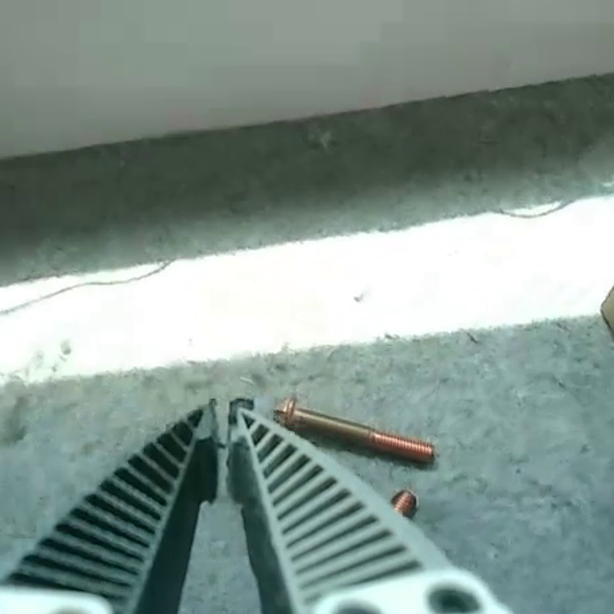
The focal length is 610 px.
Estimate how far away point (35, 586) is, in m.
0.082
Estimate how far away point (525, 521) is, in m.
0.259
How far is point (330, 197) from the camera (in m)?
0.394
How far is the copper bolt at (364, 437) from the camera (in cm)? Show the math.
Physical span ≈ 7.3 cm
Edge pixels: (277, 408), (433, 460)
Span in the image = √((433 - 277)² + (460 - 408)²) = 164 px
Depth = focal length × physical span / span in the image = 610 × 7.3 / 164 = 27.2 cm
